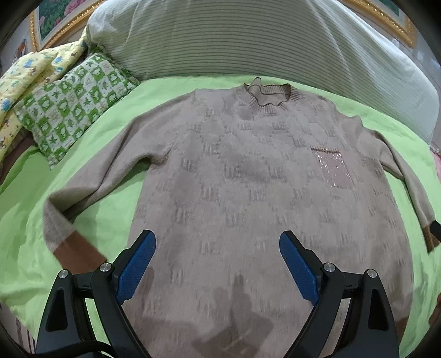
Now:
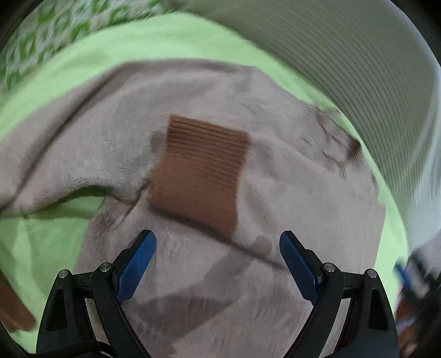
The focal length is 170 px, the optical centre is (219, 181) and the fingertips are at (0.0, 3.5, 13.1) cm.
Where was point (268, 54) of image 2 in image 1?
[204, 76]
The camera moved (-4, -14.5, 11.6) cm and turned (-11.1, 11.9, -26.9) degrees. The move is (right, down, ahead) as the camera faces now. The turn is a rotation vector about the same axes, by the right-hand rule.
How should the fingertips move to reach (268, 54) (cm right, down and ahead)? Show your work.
Match in image 1: (204, 76)
Lens distortion: too large to triangulate
Estimated depth: about 19.4 cm
Right of the camera: about 7.4 cm
Down from the camera: about -19.0 cm
Offset = (right, down, depth) - fingertips = (7.4, -19.0, 19.4) - (0.0, 3.5, 13.1) = (7.4, -22.5, 6.3) cm
If I closed now, would that point be between the fingertips? no
